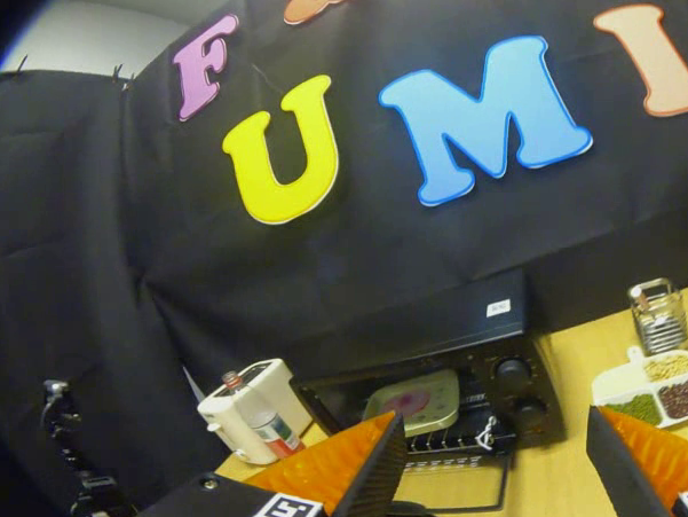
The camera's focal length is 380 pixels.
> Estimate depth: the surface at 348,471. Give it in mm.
102 mm.
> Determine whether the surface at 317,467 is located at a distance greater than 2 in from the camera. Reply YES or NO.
YES.
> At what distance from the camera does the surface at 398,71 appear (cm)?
61.0 cm.
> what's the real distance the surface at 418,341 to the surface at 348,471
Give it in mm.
329 mm.
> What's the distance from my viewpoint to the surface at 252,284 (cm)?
87.8 cm.
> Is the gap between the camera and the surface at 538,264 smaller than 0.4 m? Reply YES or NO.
NO.
